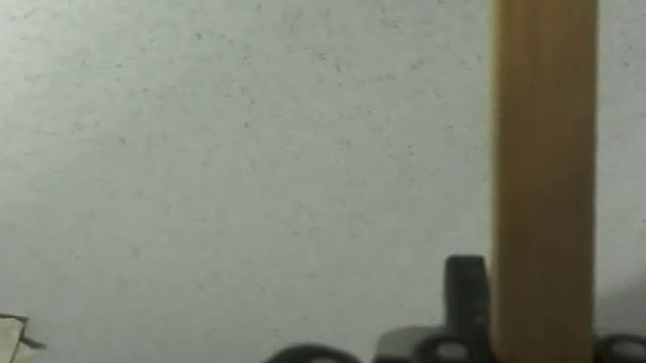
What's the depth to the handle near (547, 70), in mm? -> 115 mm.
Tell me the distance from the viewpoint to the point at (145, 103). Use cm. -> 39.6 cm.
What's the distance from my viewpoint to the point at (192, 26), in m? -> 0.361 m.
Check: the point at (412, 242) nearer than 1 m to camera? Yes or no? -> Yes.
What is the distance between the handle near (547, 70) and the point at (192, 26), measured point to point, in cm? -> 26.4 cm.
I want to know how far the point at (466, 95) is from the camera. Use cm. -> 39.1 cm.
